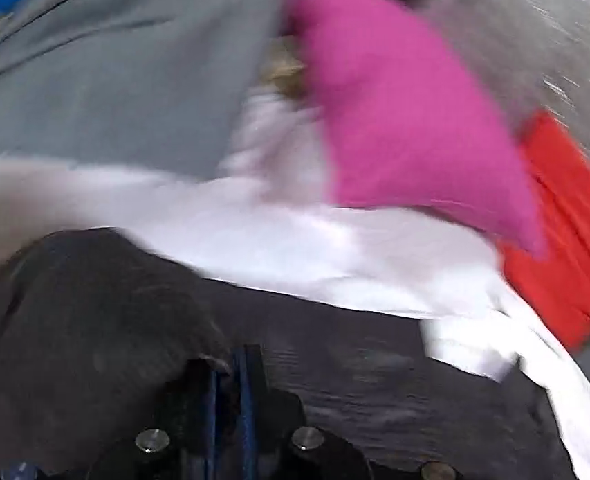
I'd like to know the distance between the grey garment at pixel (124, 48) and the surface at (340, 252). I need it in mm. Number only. 293
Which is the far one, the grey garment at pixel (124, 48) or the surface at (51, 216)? grey garment at pixel (124, 48)
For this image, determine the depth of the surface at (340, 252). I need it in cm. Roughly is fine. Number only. 45
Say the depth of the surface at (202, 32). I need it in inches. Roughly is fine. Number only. 14
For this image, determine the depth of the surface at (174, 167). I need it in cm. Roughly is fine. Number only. 36
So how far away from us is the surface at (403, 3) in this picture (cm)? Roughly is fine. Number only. 77
